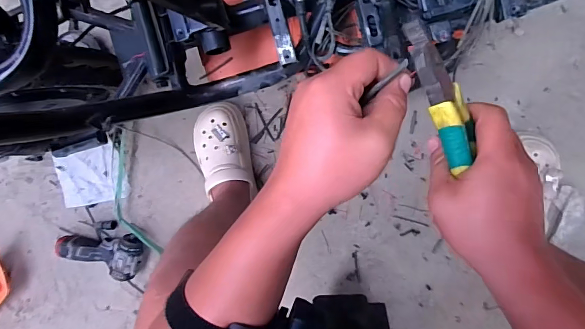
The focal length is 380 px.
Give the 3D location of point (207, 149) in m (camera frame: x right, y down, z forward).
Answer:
(-0.182, -0.032, 0.822)

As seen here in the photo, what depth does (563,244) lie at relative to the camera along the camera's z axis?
814 millimetres

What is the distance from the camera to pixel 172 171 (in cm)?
89.8

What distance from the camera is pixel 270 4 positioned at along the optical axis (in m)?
0.53

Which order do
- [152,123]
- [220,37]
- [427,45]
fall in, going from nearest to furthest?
[427,45], [220,37], [152,123]

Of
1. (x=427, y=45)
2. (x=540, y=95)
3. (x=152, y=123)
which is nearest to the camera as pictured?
(x=427, y=45)

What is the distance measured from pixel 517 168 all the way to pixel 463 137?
0.04m

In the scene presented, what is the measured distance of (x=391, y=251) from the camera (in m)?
0.88

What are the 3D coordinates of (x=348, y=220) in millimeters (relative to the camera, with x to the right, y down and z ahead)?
(128, 129, 877)

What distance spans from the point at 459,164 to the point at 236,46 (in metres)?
0.45

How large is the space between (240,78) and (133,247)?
54.1 cm

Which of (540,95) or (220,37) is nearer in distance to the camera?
(220,37)

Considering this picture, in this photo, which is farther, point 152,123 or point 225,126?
point 152,123

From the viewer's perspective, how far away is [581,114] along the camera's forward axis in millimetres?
771

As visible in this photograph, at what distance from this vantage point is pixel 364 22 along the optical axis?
0.53m

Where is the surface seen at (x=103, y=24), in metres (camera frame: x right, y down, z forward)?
(-0.286, -0.212, 0.581)

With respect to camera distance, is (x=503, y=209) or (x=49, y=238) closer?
(x=503, y=209)

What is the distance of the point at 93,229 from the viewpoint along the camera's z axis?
953 millimetres

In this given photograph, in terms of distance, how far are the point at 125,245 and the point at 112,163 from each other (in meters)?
0.19

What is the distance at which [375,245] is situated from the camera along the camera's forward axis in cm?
88.3

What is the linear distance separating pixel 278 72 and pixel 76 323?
85.1 centimetres

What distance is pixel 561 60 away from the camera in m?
0.76

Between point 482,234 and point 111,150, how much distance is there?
825mm
